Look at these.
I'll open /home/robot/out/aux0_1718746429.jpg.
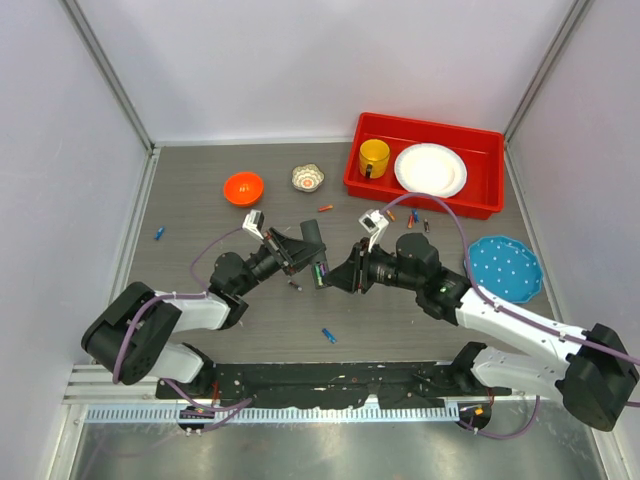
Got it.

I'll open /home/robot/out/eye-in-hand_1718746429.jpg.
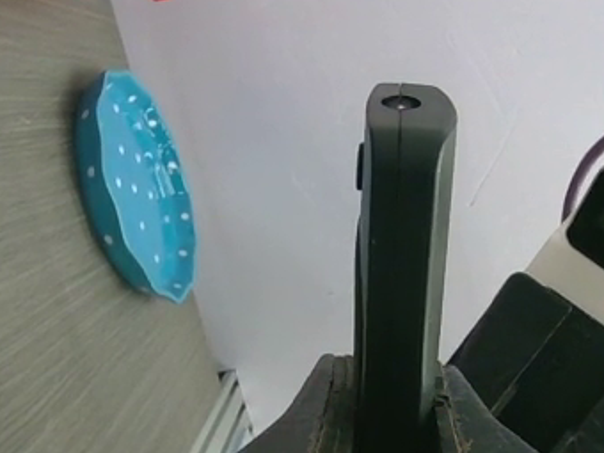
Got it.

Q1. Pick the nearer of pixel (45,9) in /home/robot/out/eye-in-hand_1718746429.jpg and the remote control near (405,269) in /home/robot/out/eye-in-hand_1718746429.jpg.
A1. remote control near (405,269) in /home/robot/out/eye-in-hand_1718746429.jpg

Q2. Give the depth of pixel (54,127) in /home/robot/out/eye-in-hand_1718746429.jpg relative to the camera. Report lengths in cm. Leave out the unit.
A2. 52.2

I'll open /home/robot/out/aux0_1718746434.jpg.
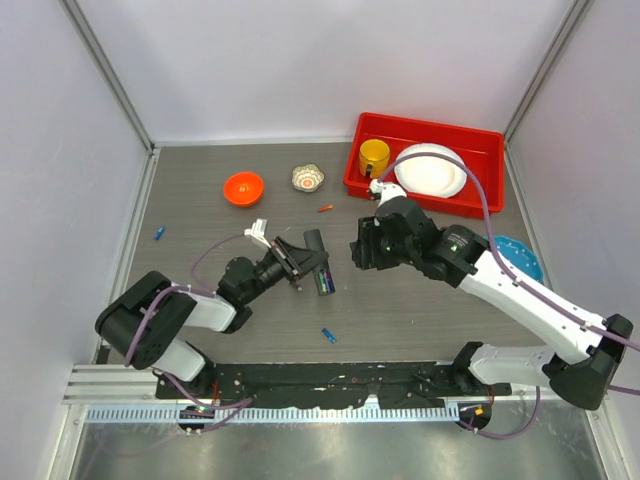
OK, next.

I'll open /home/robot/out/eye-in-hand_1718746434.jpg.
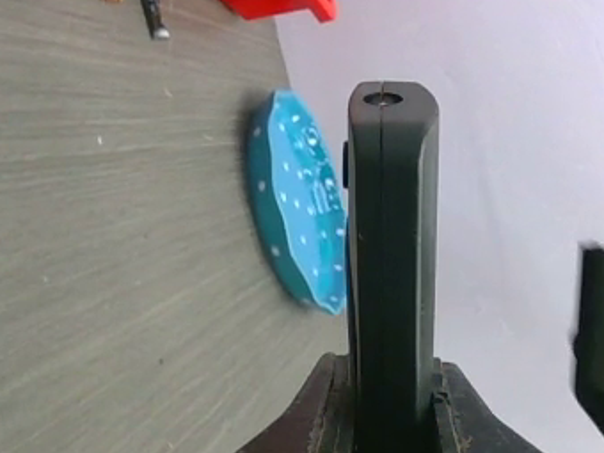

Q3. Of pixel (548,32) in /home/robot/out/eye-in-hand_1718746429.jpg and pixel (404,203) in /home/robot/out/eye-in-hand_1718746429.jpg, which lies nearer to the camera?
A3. pixel (404,203) in /home/robot/out/eye-in-hand_1718746429.jpg

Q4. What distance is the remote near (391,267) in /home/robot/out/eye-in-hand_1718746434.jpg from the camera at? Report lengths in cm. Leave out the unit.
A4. 9.7

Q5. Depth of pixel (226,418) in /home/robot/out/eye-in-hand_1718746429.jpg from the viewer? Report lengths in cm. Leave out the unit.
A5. 73.9

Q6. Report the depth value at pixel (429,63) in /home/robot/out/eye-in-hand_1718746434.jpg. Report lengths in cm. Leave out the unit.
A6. 71.8

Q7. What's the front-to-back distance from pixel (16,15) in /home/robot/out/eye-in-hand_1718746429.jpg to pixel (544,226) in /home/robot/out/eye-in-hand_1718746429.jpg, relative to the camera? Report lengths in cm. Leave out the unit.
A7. 23.8

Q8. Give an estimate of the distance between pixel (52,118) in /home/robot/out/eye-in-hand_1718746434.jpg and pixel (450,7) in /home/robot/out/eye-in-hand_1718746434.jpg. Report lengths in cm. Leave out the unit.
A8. 48.4

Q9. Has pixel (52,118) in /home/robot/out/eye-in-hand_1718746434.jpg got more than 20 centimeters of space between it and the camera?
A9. Yes.

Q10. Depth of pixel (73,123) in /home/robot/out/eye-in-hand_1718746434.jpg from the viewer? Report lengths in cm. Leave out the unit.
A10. 35.2

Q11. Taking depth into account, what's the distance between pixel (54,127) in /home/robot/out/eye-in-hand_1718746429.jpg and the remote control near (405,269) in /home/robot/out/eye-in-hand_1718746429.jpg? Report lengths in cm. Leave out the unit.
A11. 46.9

